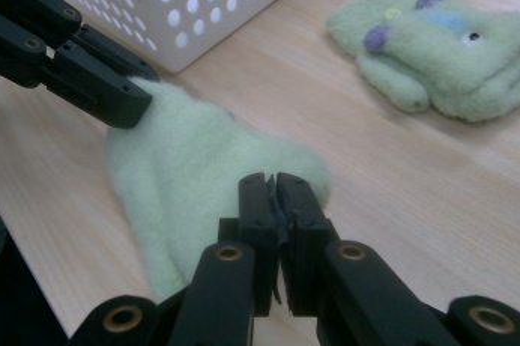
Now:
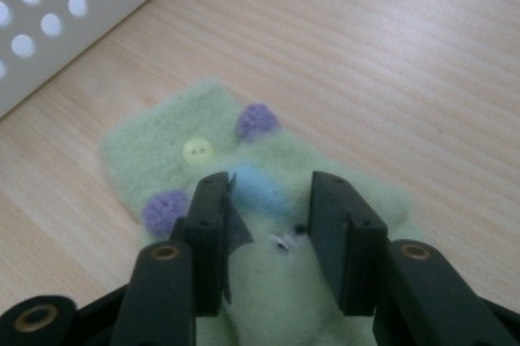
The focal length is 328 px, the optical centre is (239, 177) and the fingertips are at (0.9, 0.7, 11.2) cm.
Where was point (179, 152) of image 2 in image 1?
[382, 14]
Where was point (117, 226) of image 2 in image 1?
[337, 63]
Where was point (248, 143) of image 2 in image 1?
[427, 9]
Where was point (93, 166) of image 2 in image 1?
[315, 37]
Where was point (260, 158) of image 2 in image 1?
[438, 11]
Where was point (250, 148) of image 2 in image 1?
[429, 9]
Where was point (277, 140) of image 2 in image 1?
[447, 4]
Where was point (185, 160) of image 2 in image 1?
[386, 17]
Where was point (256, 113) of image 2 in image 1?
out of view
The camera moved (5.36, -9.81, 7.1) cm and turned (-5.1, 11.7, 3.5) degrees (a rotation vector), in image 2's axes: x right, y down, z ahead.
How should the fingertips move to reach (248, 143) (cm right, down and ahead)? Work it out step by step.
In image 1: (427, 9)
Lens distortion: small
Corrected for the turn = (427, 9) rotated by (5.1, -11.7, -3.5) degrees = (343, -22)
Shift in y = -22 − 143 = -165 px
Pixels from centre = -22 − 177 = -199 px
Depth = (focal length × move down − pixels from centre × move ahead) / shift = (328 × (-9.81) − (-199) × 7.1) / (-165) = (-3217.68 − (-1412.9)) / (-165) = -1804.78 / (-165) = 10.9 cm
Right of the camera = (x − centre x) × depth / focal length = (248 − 239) × 10.9 / 328 = 0.3 cm
Down from the camera = (y − centre y) × depth / focal length = (143 − 177) × 10.9 / 328 = -1.1 cm
From the fingertips = (right, down, depth) − fingertips = (0.3, -1.1, 10.9) − (0.9, 0.7, 11.2) = (-0.6, -1.8, -0.3) cm
Between the fingers? maybe
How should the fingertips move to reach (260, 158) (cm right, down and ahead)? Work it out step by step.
In image 1: (438, 11)
Lens distortion: small
Corrected for the turn = (438, 11) rotated by (5.1, -11.7, -3.5) degrees = (352, -19)
Shift in y = -19 − 158 = -177 px
Pixels from centre = -19 − 177 = -196 px
Depth = (focal length × move down − pixels from centre × move ahead) / shift = (328 × (-9.81) − (-196) × 7.1) / (-177) = (-3217.68 − (-1391.6)) / (-177) = -1826.08 / (-177) = 10.3 cm
Right of the camera = (x − centre x) × depth / focal length = (260 − 239) × 10.3 / 328 = 0.7 cm
Down from the camera = (y − centre y) × depth / focal length = (158 − 177) × 10.3 / 328 = -0.6 cm
From the fingertips = (right, down, depth) − fingertips = (0.7, -0.6, 10.3) − (0.9, 0.7, 11.2) = (-0.2, -1.3, -0.9) cm
Between the fingers? maybe
